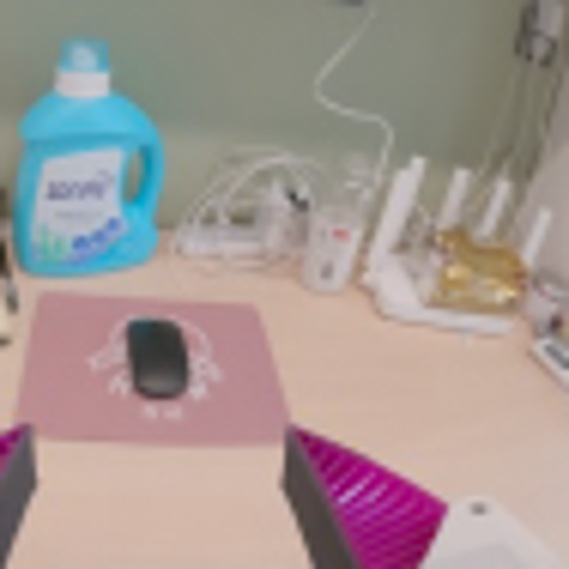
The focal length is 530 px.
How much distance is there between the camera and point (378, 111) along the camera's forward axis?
2.408 ft

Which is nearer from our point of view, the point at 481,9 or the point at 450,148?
the point at 481,9

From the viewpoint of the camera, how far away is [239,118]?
0.683m

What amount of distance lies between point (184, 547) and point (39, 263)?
0.376 m

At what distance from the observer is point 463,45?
2.316 ft

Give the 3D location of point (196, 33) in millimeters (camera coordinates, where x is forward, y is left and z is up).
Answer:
(602, 98, 312)

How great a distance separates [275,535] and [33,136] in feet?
1.491

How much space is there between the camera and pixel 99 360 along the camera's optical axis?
510 millimetres

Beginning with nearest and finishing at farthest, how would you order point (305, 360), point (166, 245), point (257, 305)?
point (305, 360) < point (257, 305) < point (166, 245)

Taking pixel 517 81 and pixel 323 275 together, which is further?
pixel 517 81

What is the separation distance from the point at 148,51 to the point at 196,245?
262mm

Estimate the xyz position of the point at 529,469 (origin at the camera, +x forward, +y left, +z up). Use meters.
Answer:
(0.532, -0.293, -0.211)

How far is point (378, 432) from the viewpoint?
1.751 ft

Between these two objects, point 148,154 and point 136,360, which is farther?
point 148,154

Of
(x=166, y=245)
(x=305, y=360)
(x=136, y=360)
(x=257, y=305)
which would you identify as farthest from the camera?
(x=166, y=245)

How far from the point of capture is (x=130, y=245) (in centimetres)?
63.3

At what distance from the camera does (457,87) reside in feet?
2.446

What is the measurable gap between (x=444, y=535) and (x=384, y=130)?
719 mm

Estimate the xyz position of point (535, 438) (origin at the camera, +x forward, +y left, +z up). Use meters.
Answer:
(0.578, -0.320, -0.190)

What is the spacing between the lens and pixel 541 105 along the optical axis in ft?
2.642

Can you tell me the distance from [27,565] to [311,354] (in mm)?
384

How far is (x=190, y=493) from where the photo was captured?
1.378 ft

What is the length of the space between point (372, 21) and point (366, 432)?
51.6 cm
